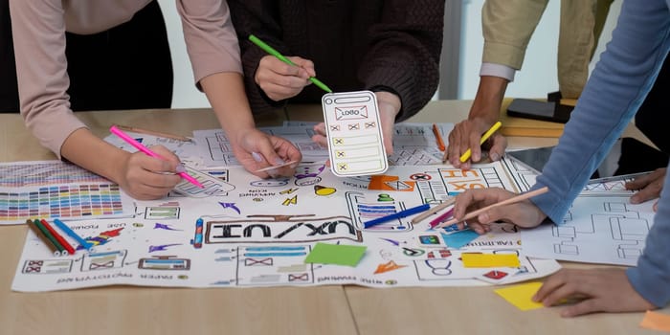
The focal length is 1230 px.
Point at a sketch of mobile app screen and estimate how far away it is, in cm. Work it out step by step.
Location: (354, 133)
Edges: (345, 92), (363, 174)
Size in pixels = √((363 − 345)² + (174 − 92)²) = 84 px
Actual size ≈ 13.2 cm
Depth = focal length × actual size / size in pixels = 1230 × 13.2 / 84 = 193.3 cm
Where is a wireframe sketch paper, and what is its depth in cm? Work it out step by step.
Location: (284, 235)
Edges: (24, 255), (514, 228)
Size in pixels = √((514 − 24)² + (255 − 228)²) = 491 px
Actual size ≈ 68.4 cm
Depth = focal length × actual size / size in pixels = 1230 × 68.4 / 491 = 171.3 cm
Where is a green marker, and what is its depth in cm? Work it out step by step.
Location: (285, 60)
Edges: (249, 35), (332, 92)
Size in pixels = √((332 − 249)² + (92 − 35)²) = 101 px
Actual size ≈ 16.3 cm
Depth = focal length × actual size / size in pixels = 1230 × 16.3 / 101 = 198.5 cm
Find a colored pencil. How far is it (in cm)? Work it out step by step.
Location: (496, 205)
Edges: (435, 227), (548, 188)
Size in pixels = √((548 − 435)² + (227 − 188)²) = 120 px
Actual size ≈ 17.0 cm
Depth = focal length × actual size / size in pixels = 1230 × 17.0 / 120 = 174.2 cm
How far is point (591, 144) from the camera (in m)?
1.729
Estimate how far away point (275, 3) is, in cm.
216.2
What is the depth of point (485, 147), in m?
2.093
